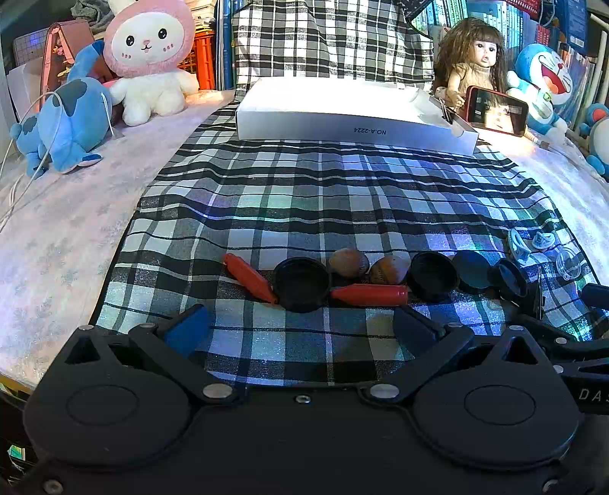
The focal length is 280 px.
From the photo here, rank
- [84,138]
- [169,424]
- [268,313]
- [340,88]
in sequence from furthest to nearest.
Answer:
1. [340,88]
2. [84,138]
3. [268,313]
4. [169,424]

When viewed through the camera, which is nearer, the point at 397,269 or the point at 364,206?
the point at 397,269

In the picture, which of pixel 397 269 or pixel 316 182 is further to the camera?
pixel 316 182

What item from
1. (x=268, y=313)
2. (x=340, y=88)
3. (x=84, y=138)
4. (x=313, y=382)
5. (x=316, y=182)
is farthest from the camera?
(x=340, y=88)

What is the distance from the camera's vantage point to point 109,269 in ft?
0.551

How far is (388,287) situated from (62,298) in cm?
22.6

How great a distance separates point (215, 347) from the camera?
0.137 meters

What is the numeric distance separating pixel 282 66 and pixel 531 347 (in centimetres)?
53.5

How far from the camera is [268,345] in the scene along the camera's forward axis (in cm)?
14.0

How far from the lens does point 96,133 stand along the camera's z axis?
1.050 ft

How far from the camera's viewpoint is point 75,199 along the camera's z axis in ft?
0.776

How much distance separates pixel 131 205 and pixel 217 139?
0.139 m

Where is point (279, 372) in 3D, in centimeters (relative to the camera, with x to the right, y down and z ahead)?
(-1.1, 6.5, 12.9)

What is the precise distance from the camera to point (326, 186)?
0.242 metres

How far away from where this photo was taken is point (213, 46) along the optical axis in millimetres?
461

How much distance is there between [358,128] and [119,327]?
29.5 cm

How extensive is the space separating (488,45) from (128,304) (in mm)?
675

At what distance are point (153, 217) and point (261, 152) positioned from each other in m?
0.134

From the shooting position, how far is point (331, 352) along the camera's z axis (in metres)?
0.137

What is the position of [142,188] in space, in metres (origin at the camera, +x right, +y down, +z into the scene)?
(-0.156, -0.050, 0.244)

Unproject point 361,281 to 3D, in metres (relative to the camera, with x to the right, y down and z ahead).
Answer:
(0.036, 0.025, 0.168)

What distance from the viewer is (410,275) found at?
0.535 ft
